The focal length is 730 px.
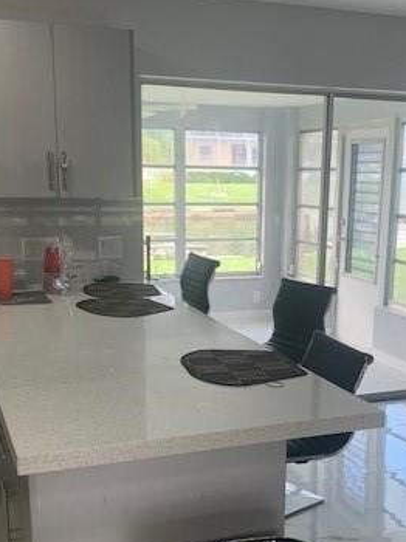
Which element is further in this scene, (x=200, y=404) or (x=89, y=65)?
(x=89, y=65)

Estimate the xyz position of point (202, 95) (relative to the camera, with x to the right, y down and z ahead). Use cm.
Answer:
(0, -102, 438)

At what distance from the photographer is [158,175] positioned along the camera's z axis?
4.35 meters

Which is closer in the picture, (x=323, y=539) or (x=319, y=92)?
(x=323, y=539)

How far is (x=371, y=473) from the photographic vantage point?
379cm

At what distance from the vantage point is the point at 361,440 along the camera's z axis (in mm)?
4322

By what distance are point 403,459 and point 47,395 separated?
2678mm

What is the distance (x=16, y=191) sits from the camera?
3.60 m

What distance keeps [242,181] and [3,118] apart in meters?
1.72

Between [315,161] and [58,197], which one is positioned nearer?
[58,197]

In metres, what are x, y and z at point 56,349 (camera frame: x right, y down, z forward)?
(-0.50, 0.27, 2.48)

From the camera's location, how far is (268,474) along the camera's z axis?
190cm

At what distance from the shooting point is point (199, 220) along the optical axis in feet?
15.1

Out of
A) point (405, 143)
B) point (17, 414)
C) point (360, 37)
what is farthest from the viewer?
point (405, 143)

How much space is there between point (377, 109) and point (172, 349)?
10.6 ft

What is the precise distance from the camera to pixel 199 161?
455 cm

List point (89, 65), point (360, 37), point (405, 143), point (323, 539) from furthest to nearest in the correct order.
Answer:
point (405, 143)
point (360, 37)
point (89, 65)
point (323, 539)

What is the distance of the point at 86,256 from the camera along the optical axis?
4092 millimetres

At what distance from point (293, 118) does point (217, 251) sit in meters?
0.99

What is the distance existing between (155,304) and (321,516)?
4.08 ft

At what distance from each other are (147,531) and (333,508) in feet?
5.84

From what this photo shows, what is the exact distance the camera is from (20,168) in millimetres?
3581

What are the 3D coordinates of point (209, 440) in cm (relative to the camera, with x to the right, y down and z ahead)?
(2, 38, 161)
